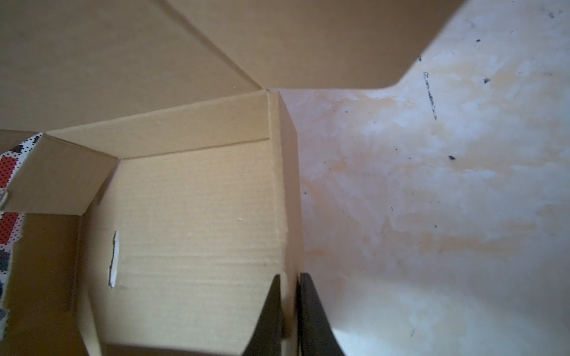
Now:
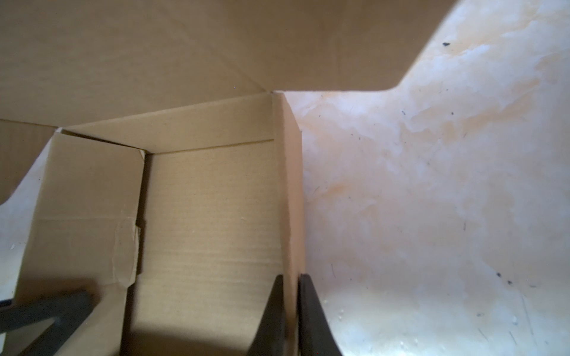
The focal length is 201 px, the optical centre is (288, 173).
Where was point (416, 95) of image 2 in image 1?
[408, 197]
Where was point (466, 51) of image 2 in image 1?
[470, 171]
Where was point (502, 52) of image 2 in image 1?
[507, 183]
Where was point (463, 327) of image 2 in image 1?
out of view
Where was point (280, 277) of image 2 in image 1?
on the gripper
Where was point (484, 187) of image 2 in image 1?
[441, 307]
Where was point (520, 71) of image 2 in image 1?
[519, 210]
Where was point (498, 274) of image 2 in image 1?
out of view
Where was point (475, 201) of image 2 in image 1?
[429, 316]
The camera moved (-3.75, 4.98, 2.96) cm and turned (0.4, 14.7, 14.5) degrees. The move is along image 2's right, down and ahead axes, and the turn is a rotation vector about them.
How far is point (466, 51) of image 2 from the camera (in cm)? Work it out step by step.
Match in image 1: (470, 171)
Lens distortion: small, but non-square pixels can throw off triangulation
Depth by eye ≈ 13.4 cm
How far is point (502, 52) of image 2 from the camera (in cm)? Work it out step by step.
Match in image 1: (507, 183)
Lens distortion: small, but non-square pixels can throw off triangulation
Depth by eye ≈ 12.8 cm
